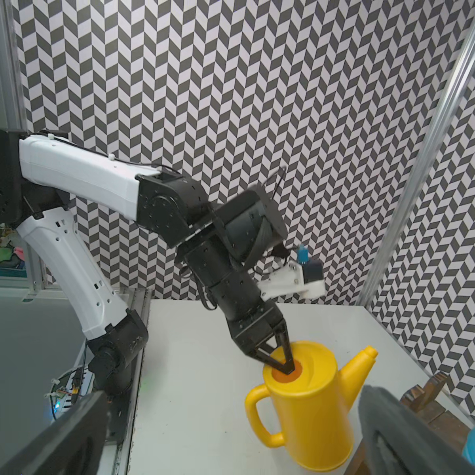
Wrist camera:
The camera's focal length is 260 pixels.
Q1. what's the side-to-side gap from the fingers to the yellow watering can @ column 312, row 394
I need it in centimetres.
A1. 11.0 to the right

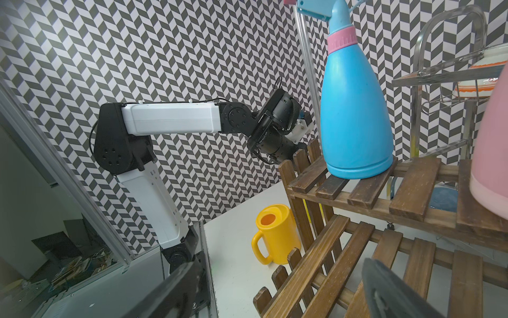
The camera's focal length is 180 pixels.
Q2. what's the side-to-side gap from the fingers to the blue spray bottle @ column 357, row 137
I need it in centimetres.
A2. 9.3 to the right

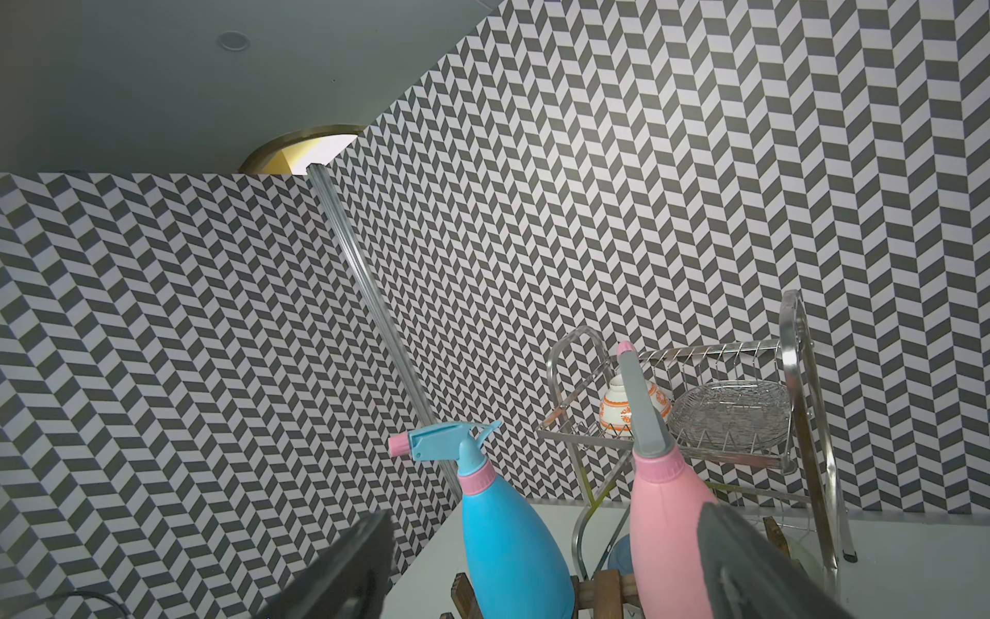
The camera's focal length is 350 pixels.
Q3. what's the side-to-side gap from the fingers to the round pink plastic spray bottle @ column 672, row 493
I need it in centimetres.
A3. 9.1 to the right

